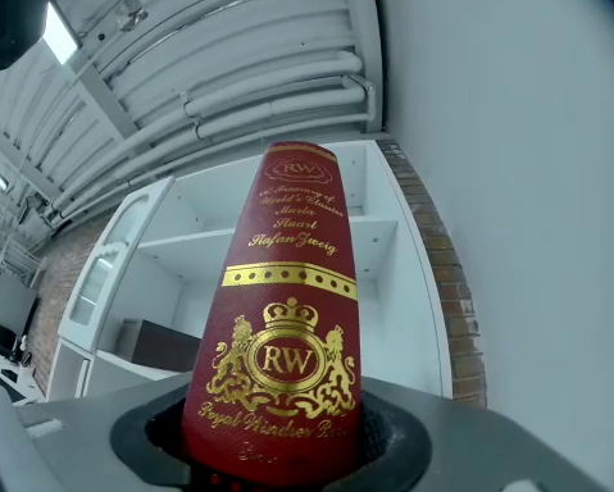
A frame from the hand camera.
> Could you work out the distance between the spot at pixel x=278, y=171 and the tall red gold-lettered hardback book at x=281, y=314 in millimeters?
roughly 91 millimetres
> I want to know how far the tall red gold-lettered hardback book at x=281, y=314 is from the camera. Answer in millimeters.
roughly 71 millimetres
> What is the Euclidean distance between the spot at pixel x=250, y=145 and the spot at pixel x=160, y=185 in millimeters?
roughly 786 millimetres
> how far is it the spot at pixel x=292, y=303 to the spot at pixel x=341, y=147
Answer in millimeters.
roughly 607 millimetres
